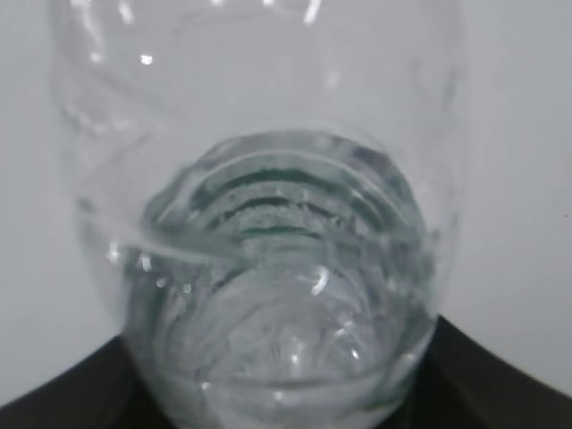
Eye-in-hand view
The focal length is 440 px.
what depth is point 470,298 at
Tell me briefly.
Point 470,298 has a depth from the camera of 15.5 centimetres.
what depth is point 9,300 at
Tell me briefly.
Point 9,300 has a depth from the camera of 18.3 centimetres.
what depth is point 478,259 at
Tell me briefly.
Point 478,259 has a depth from the camera of 16.5 centimetres.
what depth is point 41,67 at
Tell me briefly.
Point 41,67 has a depth from the camera of 31.4 centimetres.
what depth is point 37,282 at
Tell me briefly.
Point 37,282 has a depth from the camera of 18.7 centimetres.
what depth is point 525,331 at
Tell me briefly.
Point 525,331 has a depth from the camera of 14.5 centimetres.
